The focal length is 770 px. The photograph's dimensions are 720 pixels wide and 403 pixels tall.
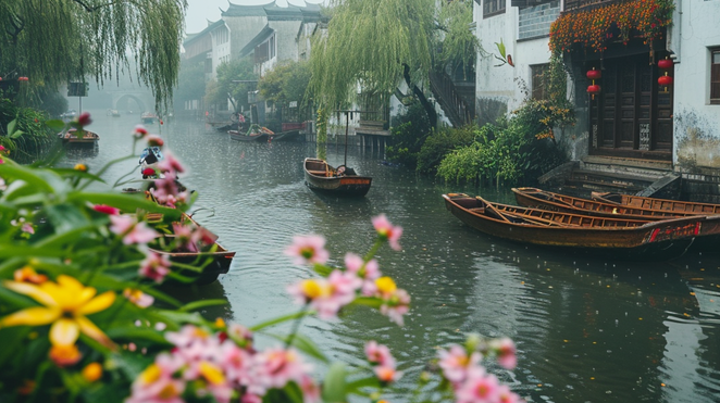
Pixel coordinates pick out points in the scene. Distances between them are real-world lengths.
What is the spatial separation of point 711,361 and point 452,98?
18961mm

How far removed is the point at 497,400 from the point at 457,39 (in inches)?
906

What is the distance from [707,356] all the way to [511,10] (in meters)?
15.5

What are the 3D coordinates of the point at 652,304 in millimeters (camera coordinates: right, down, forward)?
(3339, 1181, 8655)

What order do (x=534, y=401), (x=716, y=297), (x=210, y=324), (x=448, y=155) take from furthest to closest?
1. (x=448, y=155)
2. (x=716, y=297)
3. (x=534, y=401)
4. (x=210, y=324)

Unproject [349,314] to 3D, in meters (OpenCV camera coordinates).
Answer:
(-0.11, 1.23, 8.36)

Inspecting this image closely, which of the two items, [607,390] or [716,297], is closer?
[607,390]

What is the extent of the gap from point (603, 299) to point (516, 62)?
42.1ft

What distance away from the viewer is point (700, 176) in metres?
14.1

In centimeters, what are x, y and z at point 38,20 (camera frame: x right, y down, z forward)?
(-540, -305, 1327)

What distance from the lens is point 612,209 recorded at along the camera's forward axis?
42.1 ft

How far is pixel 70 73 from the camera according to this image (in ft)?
47.4

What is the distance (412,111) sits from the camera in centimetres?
2607

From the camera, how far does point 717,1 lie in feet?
44.0

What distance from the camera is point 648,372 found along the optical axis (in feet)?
21.4

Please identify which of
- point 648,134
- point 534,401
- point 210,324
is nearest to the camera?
point 210,324

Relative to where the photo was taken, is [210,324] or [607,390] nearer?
[210,324]

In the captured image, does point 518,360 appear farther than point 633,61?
No

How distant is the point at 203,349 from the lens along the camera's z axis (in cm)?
126

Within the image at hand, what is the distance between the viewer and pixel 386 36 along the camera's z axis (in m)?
22.2

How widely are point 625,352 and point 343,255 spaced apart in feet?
17.9

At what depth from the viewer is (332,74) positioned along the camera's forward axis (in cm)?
2274

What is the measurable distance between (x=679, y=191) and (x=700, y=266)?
4.49 meters
